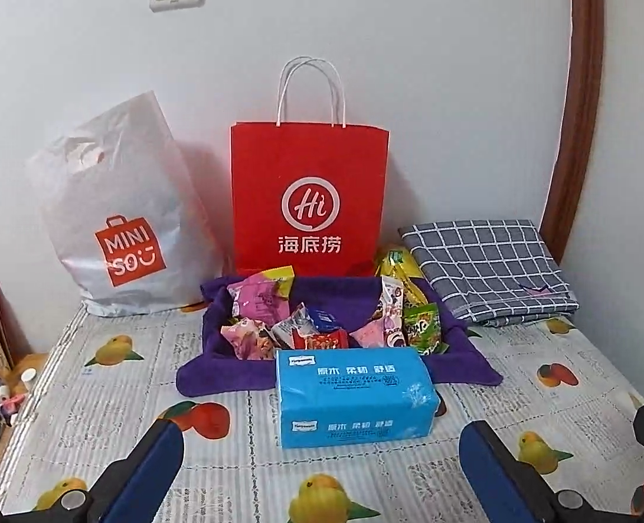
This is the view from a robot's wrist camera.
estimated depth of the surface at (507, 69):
58 cm.
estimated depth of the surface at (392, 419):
32 cm.
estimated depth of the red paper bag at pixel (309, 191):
52 cm.
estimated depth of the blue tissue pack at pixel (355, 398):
31 cm.
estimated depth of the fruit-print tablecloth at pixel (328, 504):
26 cm.
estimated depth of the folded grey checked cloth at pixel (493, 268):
64 cm.
